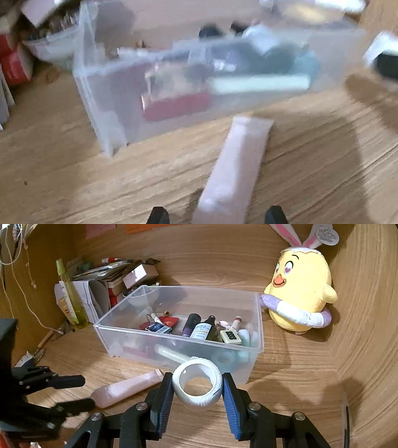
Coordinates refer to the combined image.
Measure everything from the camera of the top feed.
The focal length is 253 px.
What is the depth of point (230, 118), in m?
0.217
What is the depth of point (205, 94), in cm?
18.8
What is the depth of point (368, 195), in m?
0.170
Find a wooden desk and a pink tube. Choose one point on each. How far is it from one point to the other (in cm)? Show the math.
Wooden desk: pixel (342, 180), depth ≈ 17.9 cm
Pink tube: pixel (234, 186), depth ≈ 16.5 cm
Gap in the image plane ≈ 8.6 cm
Depth gap = 17.9 - 16.5 = 1.4 cm
Straight-line distance = sqrt(gap in the image plane^2 + depth gap^2) = sqrt(8.6^2 + 1.4^2) = 8.7 cm
